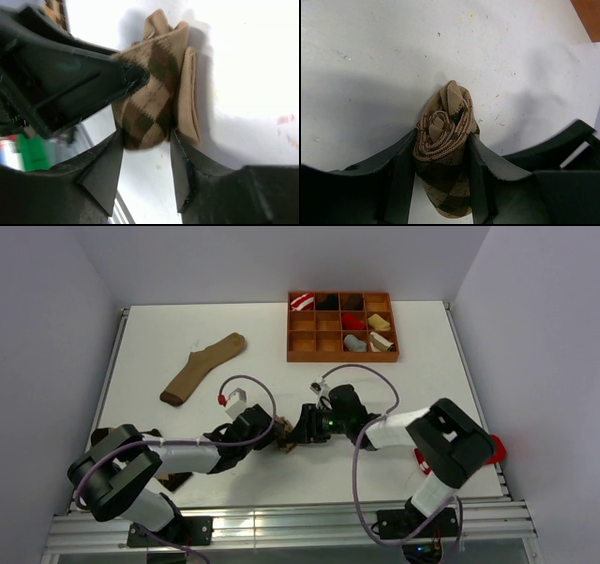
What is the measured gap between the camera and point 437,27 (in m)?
0.15

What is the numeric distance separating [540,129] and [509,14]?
0.648 feet

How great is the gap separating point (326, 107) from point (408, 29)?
8.0cm

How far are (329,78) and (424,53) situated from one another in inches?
2.82

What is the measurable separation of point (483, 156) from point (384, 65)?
94mm

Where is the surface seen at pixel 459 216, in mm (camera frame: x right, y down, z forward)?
(9, 86, 151)

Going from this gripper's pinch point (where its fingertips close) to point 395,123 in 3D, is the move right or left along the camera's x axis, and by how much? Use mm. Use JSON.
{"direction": "left", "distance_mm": 37}

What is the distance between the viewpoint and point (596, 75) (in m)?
0.46

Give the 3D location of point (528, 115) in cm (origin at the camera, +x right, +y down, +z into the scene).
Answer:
(12.0, 0.3, 27.7)

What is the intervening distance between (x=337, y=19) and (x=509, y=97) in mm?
196

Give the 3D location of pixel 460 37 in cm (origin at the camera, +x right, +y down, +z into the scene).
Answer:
(1.0, -7.0, 16.9)

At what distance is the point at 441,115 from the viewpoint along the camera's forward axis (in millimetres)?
140

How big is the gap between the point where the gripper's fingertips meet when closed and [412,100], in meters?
0.04

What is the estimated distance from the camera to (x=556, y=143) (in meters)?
0.18

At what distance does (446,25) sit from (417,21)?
28 mm

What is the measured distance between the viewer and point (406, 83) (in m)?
0.14

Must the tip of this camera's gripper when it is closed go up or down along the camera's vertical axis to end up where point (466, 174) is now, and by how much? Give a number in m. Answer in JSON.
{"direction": "down", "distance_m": 0.029}

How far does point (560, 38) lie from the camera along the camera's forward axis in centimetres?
29.6

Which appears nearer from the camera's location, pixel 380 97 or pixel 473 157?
pixel 473 157

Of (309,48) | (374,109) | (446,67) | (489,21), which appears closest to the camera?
(309,48)

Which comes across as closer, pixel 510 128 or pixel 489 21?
pixel 489 21

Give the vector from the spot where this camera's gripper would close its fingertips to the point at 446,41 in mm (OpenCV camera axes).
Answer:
(3, -81, 11)

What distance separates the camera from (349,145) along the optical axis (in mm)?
126

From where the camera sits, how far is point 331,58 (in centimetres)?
11.1

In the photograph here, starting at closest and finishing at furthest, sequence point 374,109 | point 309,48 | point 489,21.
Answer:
point 309,48 → point 374,109 → point 489,21

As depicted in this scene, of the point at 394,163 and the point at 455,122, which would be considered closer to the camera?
the point at 394,163

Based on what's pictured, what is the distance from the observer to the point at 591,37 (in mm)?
375
